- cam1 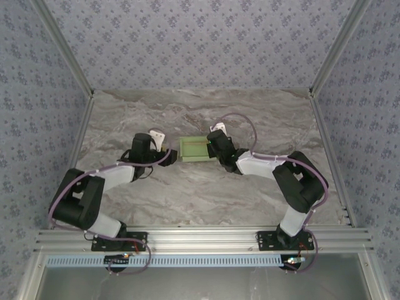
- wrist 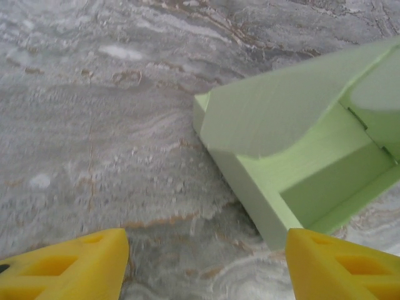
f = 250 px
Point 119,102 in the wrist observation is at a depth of 17.8 cm.
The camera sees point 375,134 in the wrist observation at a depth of 21.9 cm.
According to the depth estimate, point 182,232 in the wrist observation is 15.2 cm from the camera.
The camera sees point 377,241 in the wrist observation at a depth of 18.4 cm.
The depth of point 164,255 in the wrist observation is 14.4 cm.
